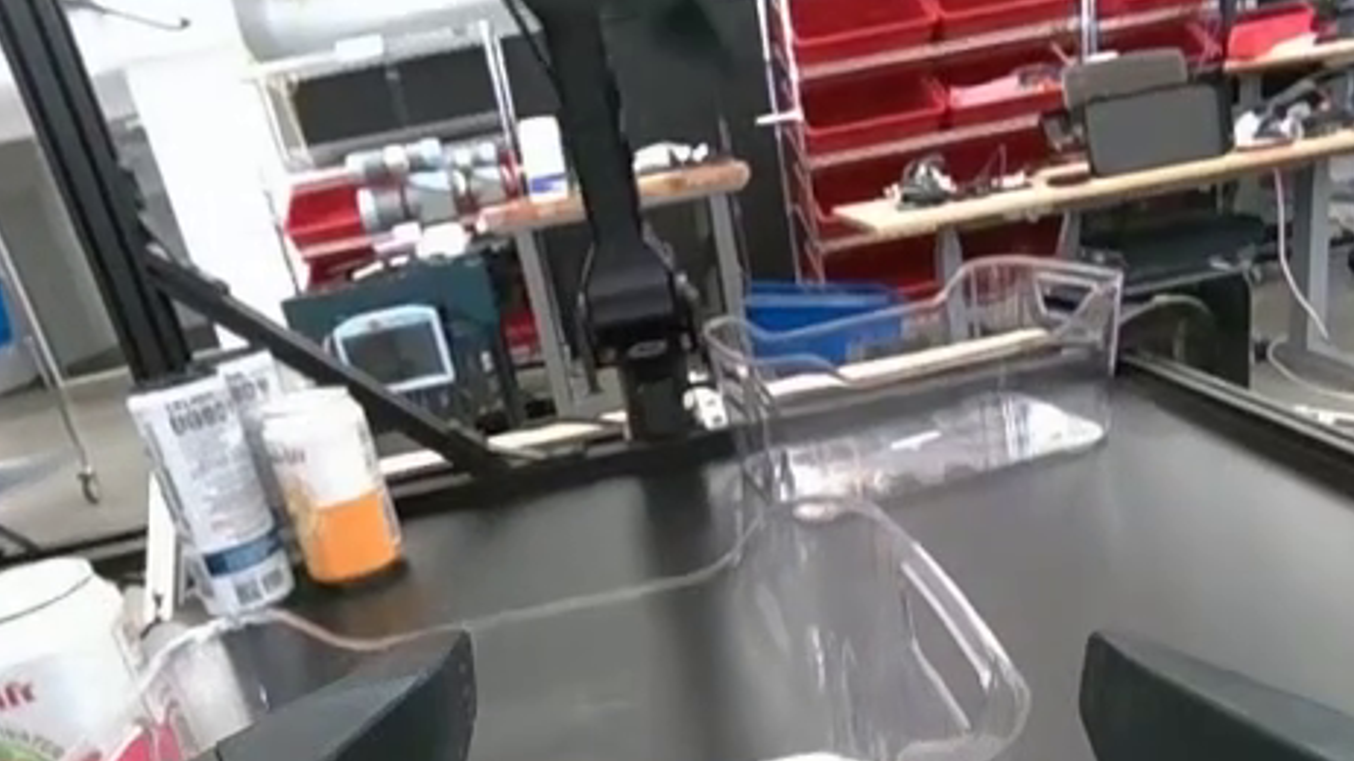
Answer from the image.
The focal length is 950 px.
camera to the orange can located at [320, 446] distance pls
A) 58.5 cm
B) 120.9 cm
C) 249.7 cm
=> A
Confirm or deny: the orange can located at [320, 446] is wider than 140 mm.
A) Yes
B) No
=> B
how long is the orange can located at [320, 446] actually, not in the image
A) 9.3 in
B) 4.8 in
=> B
